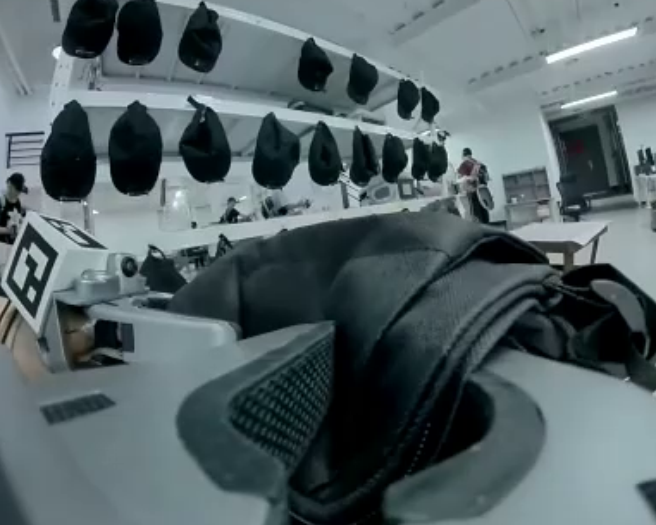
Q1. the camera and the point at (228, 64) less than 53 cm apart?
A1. No.

